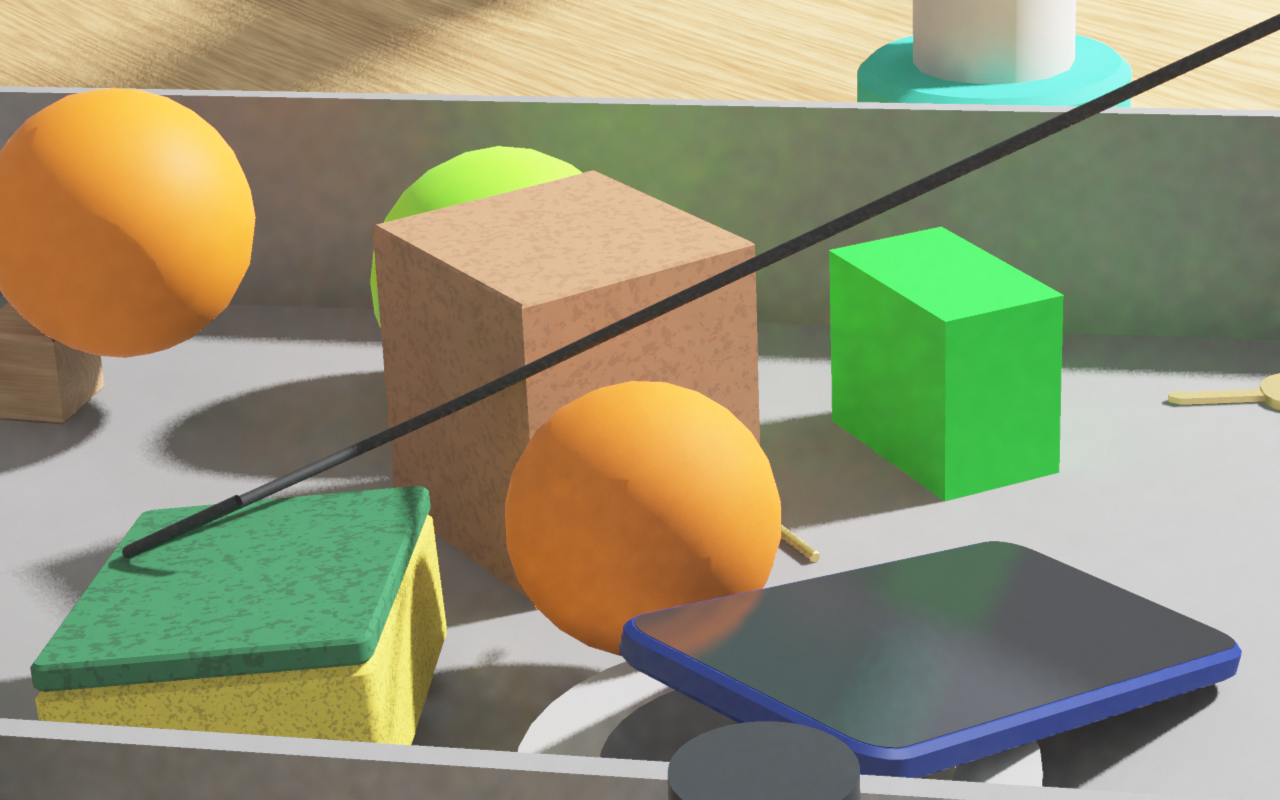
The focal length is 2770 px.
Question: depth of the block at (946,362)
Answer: around 0.741 meters

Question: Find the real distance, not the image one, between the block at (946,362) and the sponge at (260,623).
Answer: around 0.231 meters

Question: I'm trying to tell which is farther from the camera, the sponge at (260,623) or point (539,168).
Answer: point (539,168)

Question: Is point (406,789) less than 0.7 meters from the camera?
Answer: yes

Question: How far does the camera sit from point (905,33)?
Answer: around 1.190 meters

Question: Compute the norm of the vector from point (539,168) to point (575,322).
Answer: around 0.120 meters

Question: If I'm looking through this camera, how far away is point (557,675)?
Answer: around 0.676 meters

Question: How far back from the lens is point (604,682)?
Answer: around 0.623 meters

